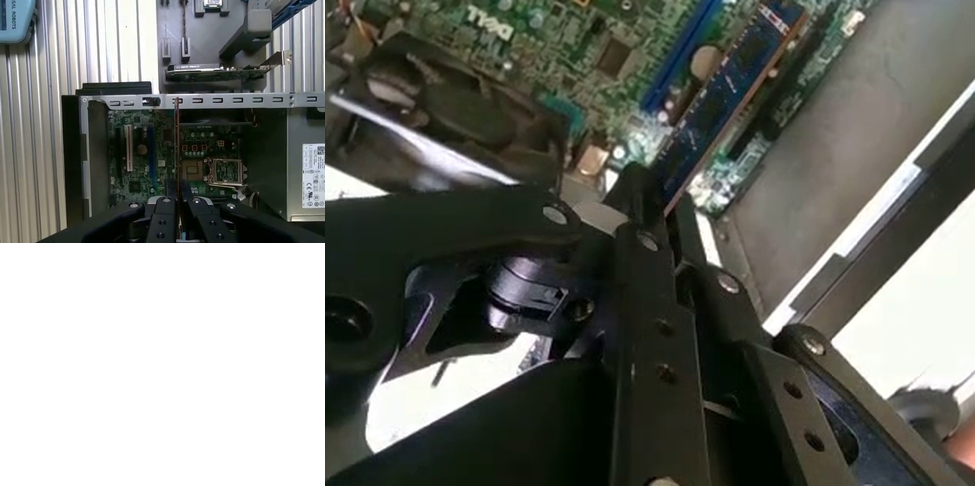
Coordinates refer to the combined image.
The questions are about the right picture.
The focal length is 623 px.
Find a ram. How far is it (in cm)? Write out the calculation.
Position in the image: (733, 102)
Edges: (660, 192), (788, 1)
Span in the image = sqrt((788 - 660)^2 + (192 - 1)^2) = 230 px
Actual span: about 5.2 cm
Depth = focal length * actual span / span in the image = 623 * 5.2 / 230 = 14.1 cm
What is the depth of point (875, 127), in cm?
30.1
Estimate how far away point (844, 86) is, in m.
0.342
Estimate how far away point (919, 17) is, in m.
0.304
